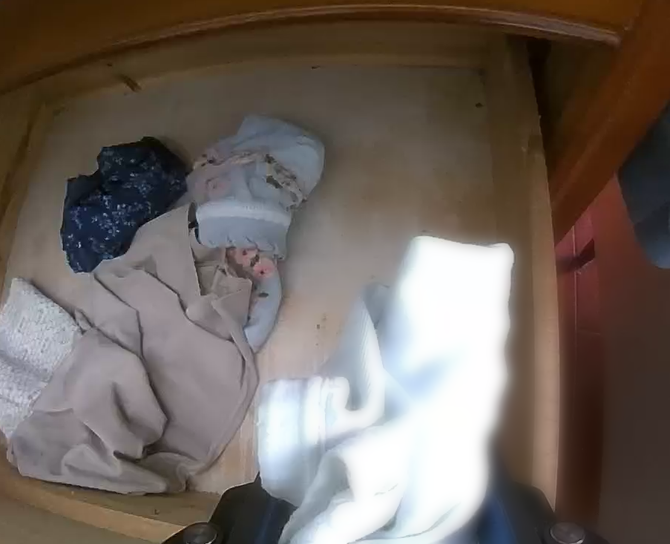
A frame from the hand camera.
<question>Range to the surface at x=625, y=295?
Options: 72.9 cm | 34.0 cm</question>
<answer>34.0 cm</answer>
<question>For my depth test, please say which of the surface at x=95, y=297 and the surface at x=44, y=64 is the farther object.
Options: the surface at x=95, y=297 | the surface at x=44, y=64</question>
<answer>the surface at x=95, y=297</answer>
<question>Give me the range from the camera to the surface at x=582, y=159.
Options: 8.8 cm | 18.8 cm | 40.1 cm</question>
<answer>18.8 cm</answer>
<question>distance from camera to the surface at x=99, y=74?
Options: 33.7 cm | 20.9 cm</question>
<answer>33.7 cm</answer>
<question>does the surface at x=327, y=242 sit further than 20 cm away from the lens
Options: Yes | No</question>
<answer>Yes</answer>
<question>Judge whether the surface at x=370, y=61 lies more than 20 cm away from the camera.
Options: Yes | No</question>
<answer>Yes</answer>
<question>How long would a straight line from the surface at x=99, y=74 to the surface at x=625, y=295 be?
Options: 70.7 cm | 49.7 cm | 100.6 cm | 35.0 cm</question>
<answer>49.7 cm</answer>
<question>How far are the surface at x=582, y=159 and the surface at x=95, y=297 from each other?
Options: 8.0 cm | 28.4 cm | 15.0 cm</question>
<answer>28.4 cm</answer>
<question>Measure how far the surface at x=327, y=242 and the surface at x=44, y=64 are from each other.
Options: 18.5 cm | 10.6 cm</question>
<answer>18.5 cm</answer>
